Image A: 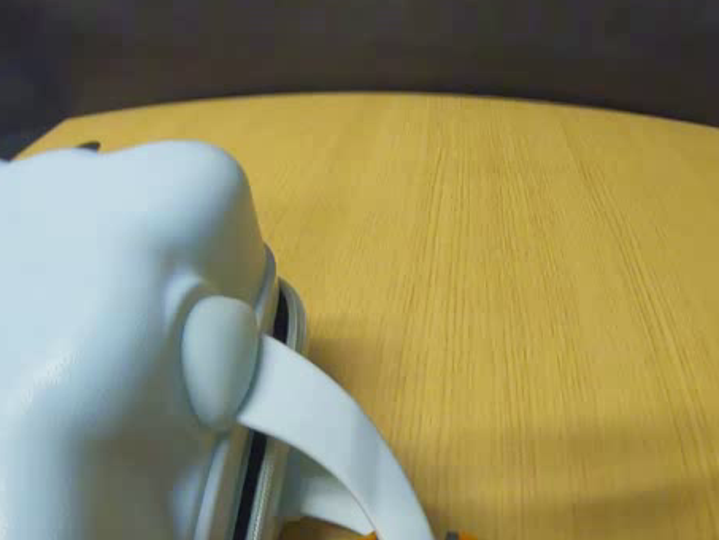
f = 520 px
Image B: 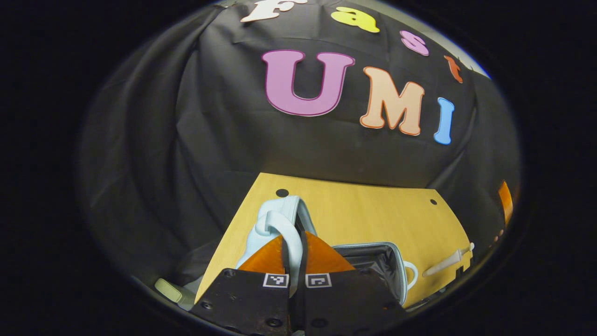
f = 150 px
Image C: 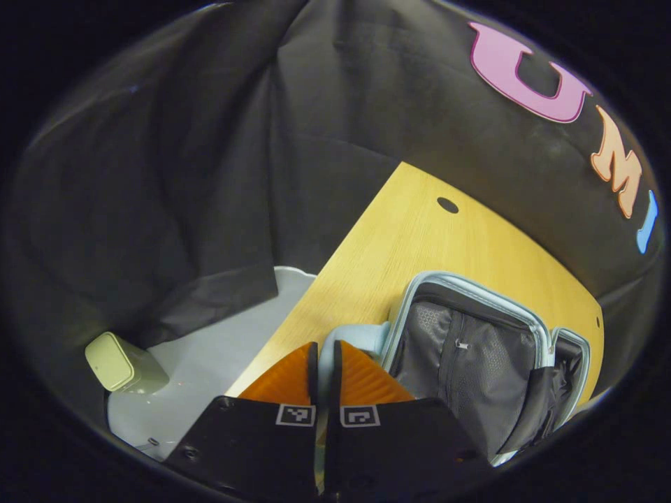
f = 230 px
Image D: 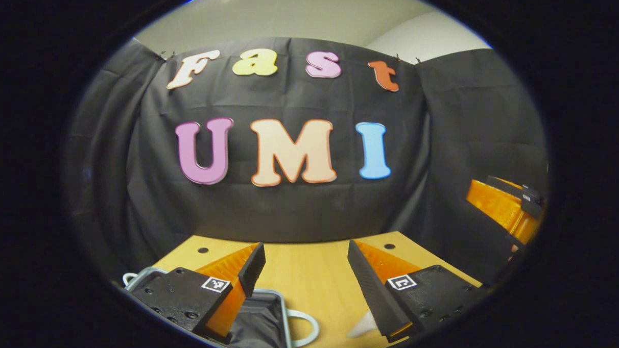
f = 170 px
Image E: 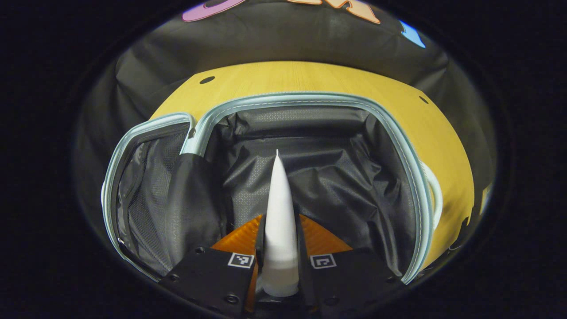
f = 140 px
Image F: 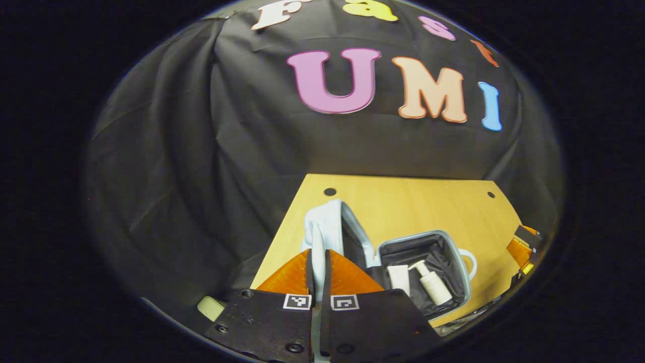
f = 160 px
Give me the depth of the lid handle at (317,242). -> roughly 13.1 centimeters
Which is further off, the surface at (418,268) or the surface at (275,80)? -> the surface at (275,80)
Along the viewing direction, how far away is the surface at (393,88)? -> roughly 42.0 centimeters
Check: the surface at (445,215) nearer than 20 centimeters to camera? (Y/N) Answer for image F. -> N
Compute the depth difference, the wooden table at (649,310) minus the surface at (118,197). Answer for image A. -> roughly 13.6 centimeters
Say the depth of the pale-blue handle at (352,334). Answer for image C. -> roughly 15.3 centimeters
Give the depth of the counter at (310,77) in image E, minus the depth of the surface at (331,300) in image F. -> 25.0 centimeters
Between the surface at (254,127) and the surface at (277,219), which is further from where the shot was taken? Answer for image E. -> the surface at (254,127)
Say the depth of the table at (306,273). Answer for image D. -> roughly 44.6 centimeters
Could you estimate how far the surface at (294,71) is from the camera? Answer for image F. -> roughly 42.2 centimeters
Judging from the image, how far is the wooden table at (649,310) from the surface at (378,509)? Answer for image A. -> roughly 22.8 centimeters
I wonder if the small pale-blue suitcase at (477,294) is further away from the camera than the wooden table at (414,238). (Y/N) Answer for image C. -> N
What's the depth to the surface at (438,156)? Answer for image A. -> roughly 42.3 centimeters
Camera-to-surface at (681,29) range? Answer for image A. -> roughly 41.0 centimeters
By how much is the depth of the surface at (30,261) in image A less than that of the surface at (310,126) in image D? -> 50.5 centimeters
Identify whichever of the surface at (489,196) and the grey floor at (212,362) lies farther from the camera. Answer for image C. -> the grey floor at (212,362)
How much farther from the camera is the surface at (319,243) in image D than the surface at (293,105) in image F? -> 14.3 centimeters
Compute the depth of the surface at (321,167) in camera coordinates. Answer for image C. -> roughly 58.3 centimeters
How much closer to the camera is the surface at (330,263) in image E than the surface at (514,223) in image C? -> 41.2 centimeters
